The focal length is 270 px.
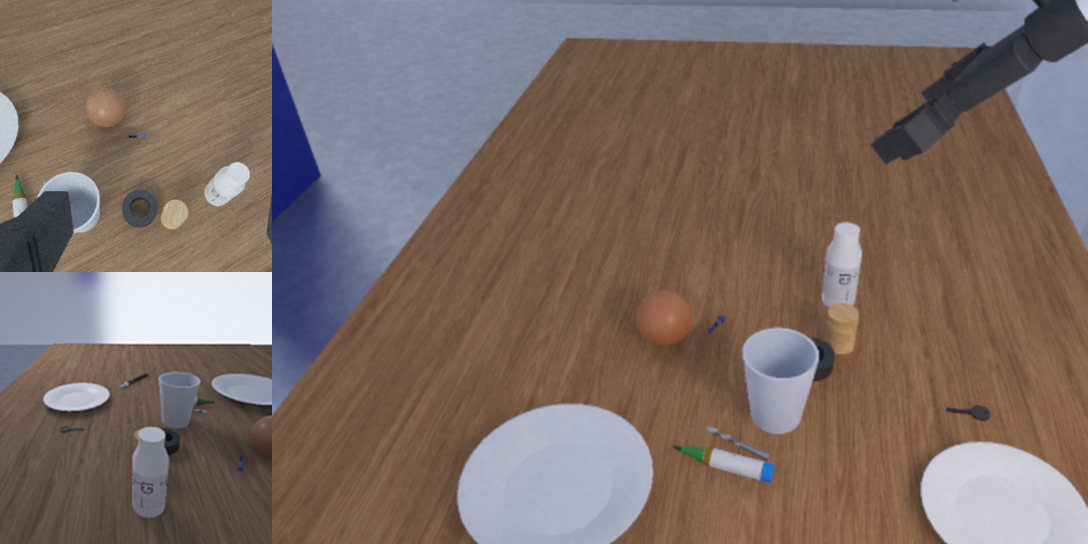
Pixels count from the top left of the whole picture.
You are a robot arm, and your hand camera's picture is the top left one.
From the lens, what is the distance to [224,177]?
0.365m

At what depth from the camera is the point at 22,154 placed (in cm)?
48.6

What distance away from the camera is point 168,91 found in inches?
21.34

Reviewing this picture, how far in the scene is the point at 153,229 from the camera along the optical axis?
0.427 meters

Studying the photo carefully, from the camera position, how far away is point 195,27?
619 mm

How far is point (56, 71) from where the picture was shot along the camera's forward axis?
1.847ft
